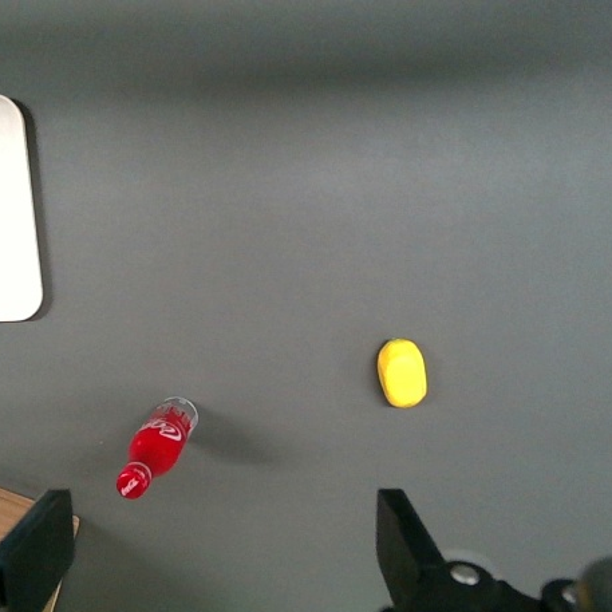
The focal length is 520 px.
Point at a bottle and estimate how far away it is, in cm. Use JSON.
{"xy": [160, 447], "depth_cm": 52.0}
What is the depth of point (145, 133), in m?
0.59
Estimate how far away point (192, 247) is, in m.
0.61
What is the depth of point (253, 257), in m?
0.61
